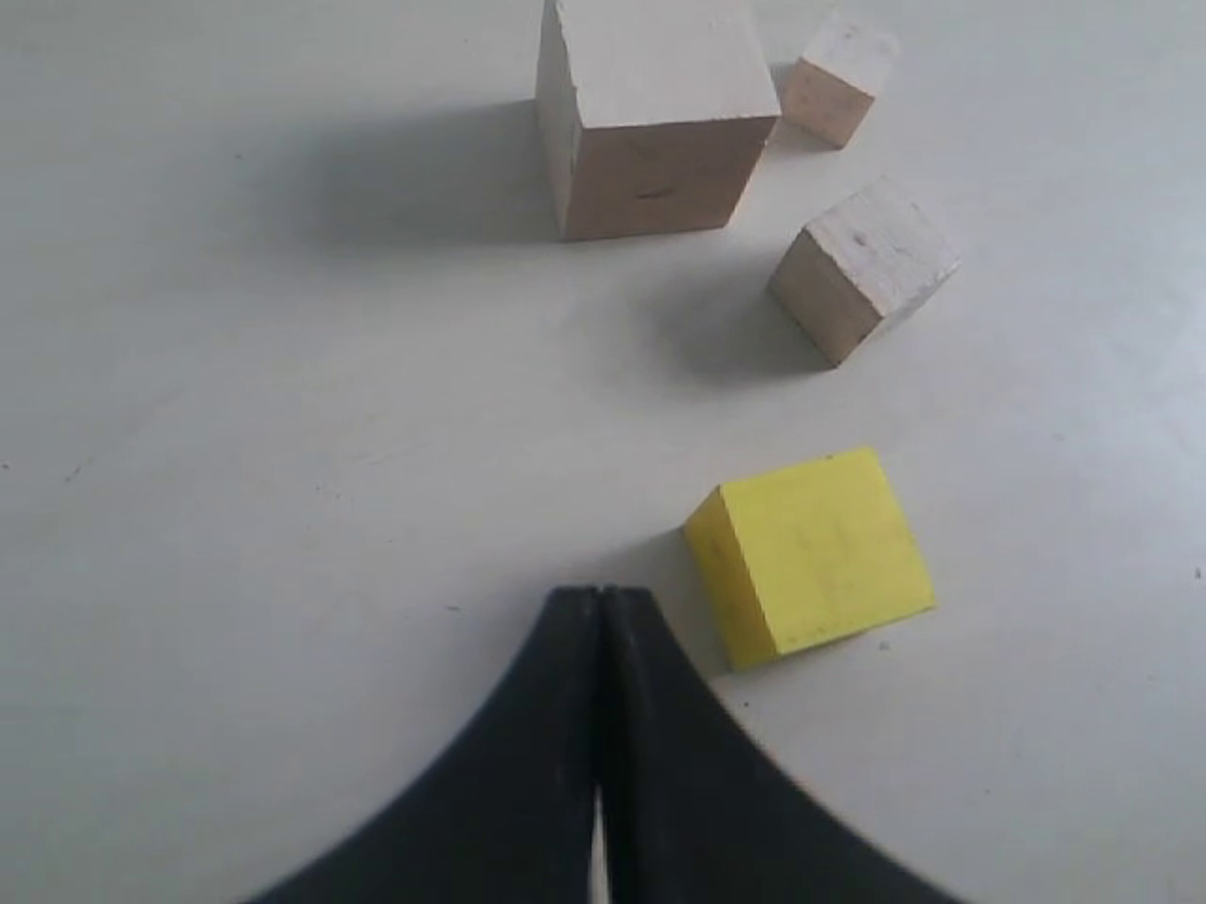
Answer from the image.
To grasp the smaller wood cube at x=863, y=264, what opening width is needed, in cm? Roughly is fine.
The smaller wood cube at x=863, y=264: about 7 cm.
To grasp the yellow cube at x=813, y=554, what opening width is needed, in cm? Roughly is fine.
The yellow cube at x=813, y=554: about 8 cm.
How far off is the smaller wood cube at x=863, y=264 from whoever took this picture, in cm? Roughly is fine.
It's 37 cm away.
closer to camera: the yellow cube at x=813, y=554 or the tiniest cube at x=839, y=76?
the yellow cube
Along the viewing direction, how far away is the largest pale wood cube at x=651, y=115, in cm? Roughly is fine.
Roughly 34 cm.
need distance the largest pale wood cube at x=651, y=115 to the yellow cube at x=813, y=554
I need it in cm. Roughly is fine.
~17 cm
